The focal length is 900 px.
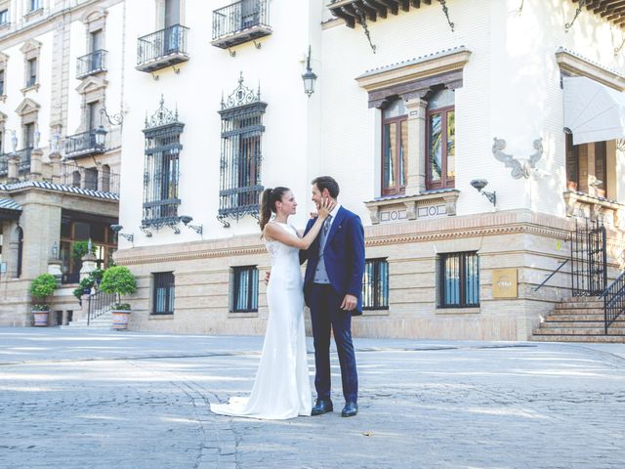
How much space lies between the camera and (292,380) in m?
7.43

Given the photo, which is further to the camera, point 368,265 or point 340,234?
point 368,265

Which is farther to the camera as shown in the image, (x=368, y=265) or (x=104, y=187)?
(x=104, y=187)

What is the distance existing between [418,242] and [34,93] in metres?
24.4

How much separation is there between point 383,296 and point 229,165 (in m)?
7.03

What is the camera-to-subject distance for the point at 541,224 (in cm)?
2125

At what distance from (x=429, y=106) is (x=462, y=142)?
5.71 ft

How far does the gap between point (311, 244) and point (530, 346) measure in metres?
10.6

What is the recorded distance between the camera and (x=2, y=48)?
4306cm

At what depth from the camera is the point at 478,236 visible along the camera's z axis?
71.0ft

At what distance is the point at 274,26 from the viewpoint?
26.8m

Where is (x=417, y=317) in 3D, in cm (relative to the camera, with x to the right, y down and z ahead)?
(263, 207, 2261)

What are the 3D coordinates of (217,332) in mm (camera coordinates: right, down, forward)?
(-2916, 3006, 27641)

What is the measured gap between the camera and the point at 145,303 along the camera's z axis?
1190 inches

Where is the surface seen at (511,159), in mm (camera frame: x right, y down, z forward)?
(4697, -1766, 21328)

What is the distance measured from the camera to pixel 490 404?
8.07 metres

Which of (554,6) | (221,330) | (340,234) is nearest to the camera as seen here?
(340,234)

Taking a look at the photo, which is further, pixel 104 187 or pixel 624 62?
pixel 104 187

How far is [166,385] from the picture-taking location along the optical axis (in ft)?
31.3

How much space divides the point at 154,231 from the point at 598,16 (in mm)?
15466

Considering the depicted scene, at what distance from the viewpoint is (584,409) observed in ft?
25.6

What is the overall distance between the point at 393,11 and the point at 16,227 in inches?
783

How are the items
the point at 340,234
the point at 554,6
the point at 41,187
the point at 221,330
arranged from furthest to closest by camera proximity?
the point at 41,187 → the point at 221,330 → the point at 554,6 → the point at 340,234
